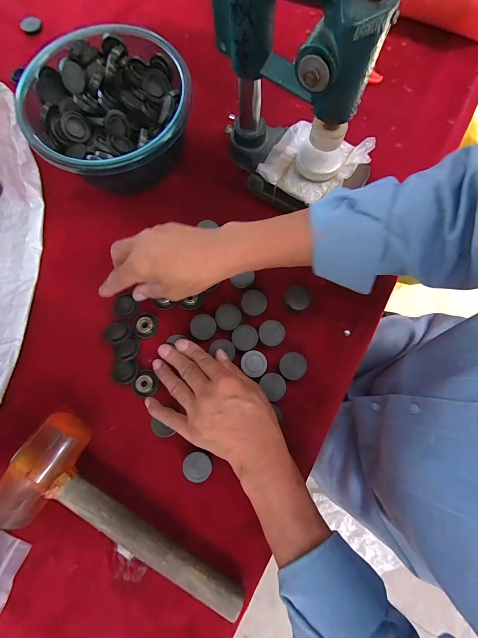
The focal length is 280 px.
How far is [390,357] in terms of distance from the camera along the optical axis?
0.436 metres

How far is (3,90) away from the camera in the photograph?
341mm

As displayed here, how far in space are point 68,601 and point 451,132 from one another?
0.753 metres

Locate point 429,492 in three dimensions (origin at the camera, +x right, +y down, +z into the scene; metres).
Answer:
(0.159, 0.145, 0.236)

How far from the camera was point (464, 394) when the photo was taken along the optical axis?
0.835 feet

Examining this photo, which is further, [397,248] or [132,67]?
[132,67]

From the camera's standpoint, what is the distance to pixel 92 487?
0.300m

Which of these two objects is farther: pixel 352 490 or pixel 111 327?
pixel 352 490

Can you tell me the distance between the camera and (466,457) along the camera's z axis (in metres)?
0.225

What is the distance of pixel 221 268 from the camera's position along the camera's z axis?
0.267m

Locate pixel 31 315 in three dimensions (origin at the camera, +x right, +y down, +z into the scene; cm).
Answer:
(-26.3, -0.5, 36.0)

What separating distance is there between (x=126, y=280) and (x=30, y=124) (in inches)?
9.65

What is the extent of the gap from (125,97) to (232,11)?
17.1 centimetres

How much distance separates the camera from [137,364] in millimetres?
348

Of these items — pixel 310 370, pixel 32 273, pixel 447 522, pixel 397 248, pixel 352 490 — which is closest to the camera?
pixel 447 522

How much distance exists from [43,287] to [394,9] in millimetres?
438

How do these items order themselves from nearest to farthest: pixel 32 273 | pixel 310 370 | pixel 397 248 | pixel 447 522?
pixel 447 522
pixel 397 248
pixel 310 370
pixel 32 273

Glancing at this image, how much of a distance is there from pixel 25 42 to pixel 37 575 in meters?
0.747

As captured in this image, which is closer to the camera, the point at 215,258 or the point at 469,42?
the point at 215,258

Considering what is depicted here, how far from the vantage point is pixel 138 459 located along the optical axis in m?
0.321

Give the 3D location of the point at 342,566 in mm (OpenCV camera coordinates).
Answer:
(87, 207, 237)

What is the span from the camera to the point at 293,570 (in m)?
0.232

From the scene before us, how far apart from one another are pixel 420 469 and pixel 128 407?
312 millimetres
